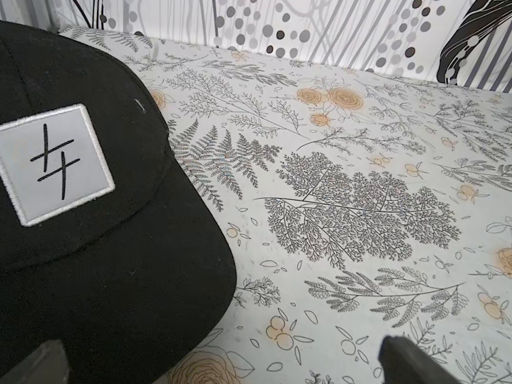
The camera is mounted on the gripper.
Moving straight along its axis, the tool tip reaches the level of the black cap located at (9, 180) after 80 millimetres.
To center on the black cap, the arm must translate left.
